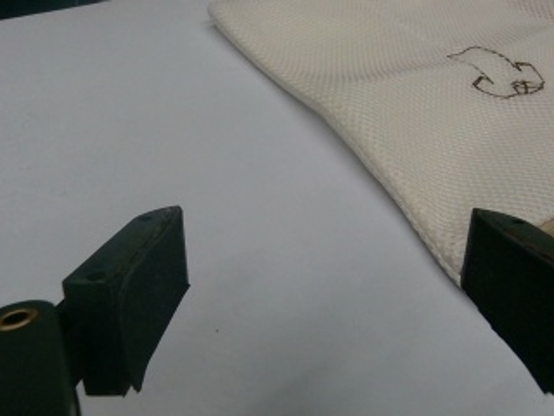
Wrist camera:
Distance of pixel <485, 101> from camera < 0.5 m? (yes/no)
yes
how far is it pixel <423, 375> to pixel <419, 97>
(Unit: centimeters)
Roughly 17.6 cm.
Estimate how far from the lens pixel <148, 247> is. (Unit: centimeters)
Looks like 7.9 cm.
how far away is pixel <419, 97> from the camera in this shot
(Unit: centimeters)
It's 24.6 cm away.
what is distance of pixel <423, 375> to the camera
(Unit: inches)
That's 5.7 in.
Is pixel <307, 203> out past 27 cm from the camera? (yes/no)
no
